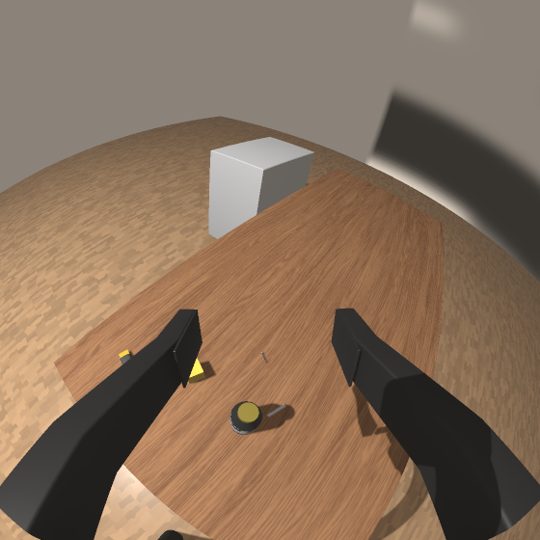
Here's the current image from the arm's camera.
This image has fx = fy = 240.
[request] Which one's nearer to the gripper jaws — the plug or the cube?
[reply] the cube
[request] The surface at (198, 507), left of the hand or right of it?
[reply] left
[request] Figure out the distance from the fingertips to the driver bit.
[reply] 37.4 cm
[request] Approach-axis distance from fingertips to the surface at (219, 507), please.
[reply] 1.9 cm
[request] Left/right offset of the surface at (345, 485) with respect to the end effector?
[reply] right by 14.4 cm
[request] The bottle: how far in front of the fingers, along the direction the hand points?
[reply] 11.3 cm
